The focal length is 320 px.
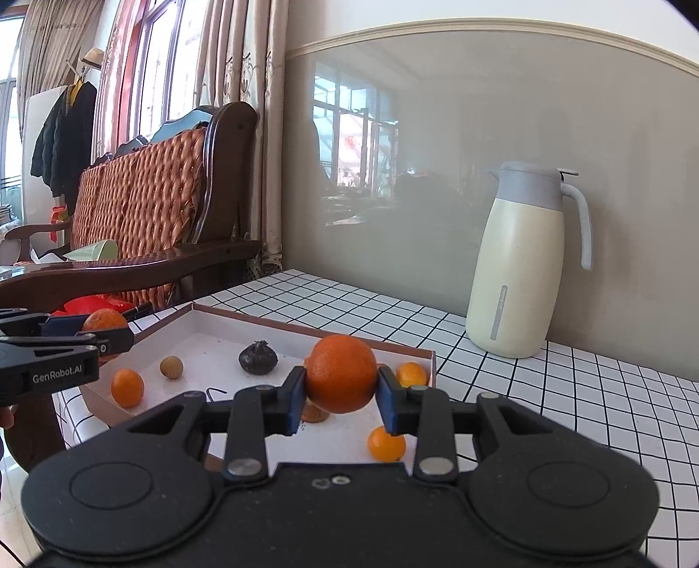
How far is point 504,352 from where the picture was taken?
41.7 centimetres

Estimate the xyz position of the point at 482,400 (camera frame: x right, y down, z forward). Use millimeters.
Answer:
(41, 30, 86)

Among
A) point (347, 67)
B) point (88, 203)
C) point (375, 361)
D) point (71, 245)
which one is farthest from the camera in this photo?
point (71, 245)

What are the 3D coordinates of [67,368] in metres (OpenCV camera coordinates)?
(-0.141, 0.037, 0.121)

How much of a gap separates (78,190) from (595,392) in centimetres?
248.6

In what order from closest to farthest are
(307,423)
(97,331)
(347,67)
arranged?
1. (97,331)
2. (307,423)
3. (347,67)

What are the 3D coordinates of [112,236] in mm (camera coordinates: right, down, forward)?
(-828, -220, 955)

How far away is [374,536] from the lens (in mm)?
40

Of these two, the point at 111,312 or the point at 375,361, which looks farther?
the point at 111,312

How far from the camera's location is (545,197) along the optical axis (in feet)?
1.15

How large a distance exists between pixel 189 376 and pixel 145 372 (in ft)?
0.20

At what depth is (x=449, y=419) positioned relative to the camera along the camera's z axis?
76 mm

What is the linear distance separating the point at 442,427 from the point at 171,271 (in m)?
0.61

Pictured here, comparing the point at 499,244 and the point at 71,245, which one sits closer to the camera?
the point at 499,244

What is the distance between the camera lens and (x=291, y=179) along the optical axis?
750mm

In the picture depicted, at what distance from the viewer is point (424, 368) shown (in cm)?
34.7

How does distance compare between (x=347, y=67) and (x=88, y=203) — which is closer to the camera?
(x=347, y=67)

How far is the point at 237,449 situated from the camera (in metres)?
0.06

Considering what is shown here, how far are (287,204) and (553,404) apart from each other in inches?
27.48

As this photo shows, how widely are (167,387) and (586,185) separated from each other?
0.67 metres

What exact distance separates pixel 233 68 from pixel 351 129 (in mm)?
384

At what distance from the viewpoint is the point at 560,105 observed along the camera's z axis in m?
0.38

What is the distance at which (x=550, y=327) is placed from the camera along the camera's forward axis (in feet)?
1.61
